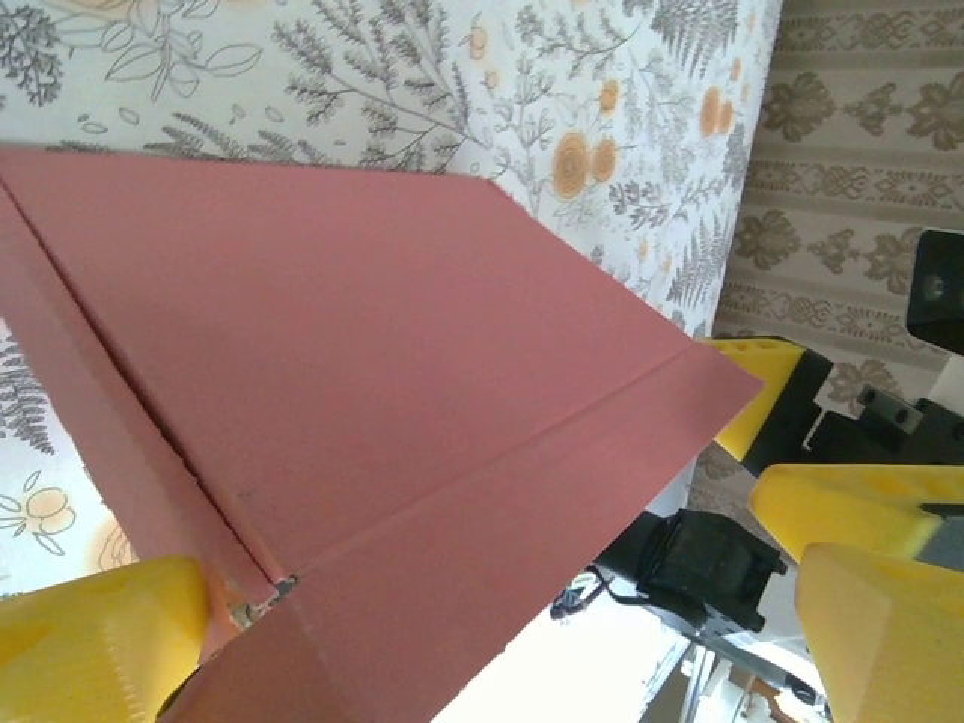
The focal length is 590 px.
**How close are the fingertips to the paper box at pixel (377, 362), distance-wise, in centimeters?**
6.5 cm

